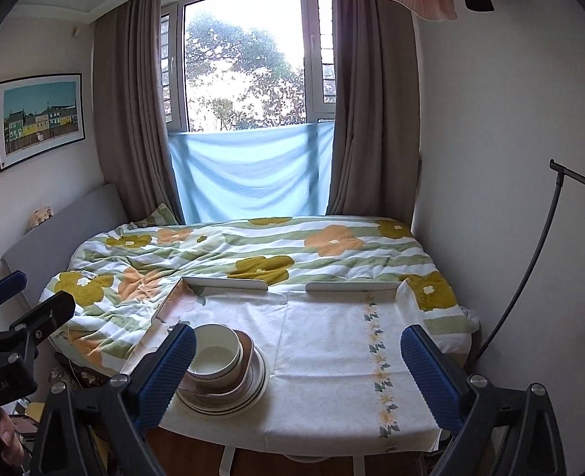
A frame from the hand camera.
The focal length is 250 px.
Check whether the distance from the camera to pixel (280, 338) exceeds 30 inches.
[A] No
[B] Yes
A
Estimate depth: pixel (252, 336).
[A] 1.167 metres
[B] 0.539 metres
B
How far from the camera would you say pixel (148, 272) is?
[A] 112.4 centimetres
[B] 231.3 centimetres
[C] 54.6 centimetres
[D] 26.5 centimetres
A
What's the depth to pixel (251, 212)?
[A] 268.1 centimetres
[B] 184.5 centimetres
B
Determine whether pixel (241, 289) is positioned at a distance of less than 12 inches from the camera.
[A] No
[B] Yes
A
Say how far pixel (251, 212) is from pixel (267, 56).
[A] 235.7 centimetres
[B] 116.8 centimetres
B
